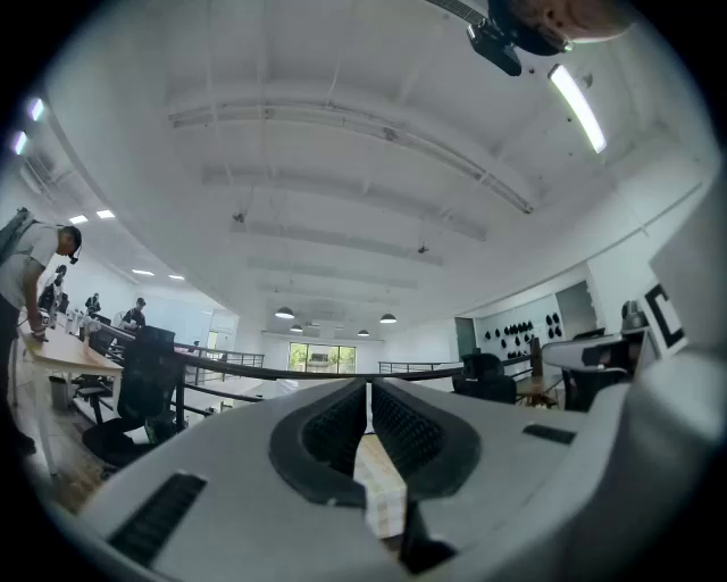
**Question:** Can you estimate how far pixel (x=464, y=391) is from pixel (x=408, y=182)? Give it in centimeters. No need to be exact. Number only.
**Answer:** 283

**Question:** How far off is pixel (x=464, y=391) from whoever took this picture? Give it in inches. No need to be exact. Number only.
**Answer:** 38

